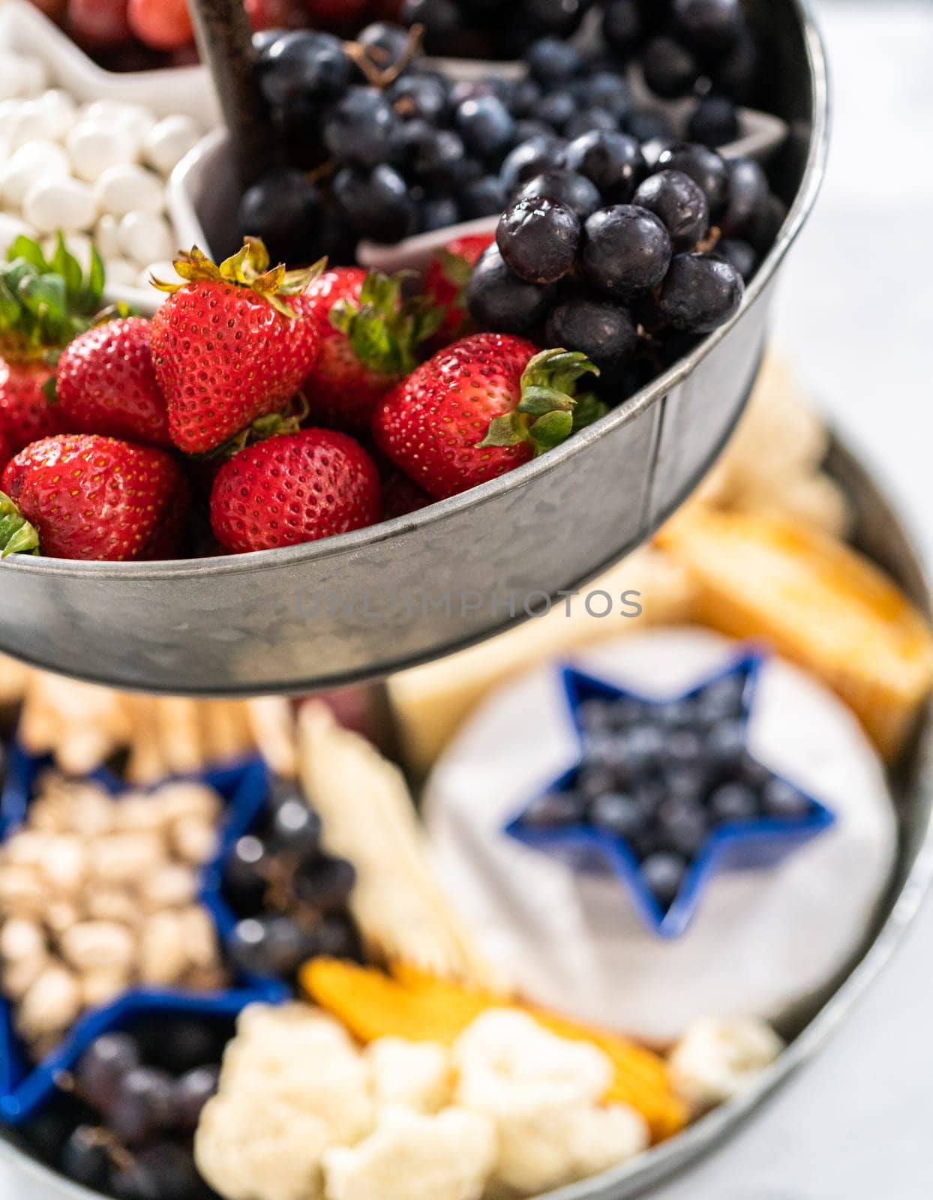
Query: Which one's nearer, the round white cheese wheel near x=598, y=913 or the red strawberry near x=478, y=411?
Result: red strawberry
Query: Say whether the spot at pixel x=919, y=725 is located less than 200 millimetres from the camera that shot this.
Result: No
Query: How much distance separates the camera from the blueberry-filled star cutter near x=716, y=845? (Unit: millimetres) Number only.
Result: 399
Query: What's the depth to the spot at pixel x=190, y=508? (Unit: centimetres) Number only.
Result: 31.2
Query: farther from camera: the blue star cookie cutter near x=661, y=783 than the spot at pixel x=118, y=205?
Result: Yes
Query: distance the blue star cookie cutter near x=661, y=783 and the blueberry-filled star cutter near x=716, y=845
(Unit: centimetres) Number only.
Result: 2.9
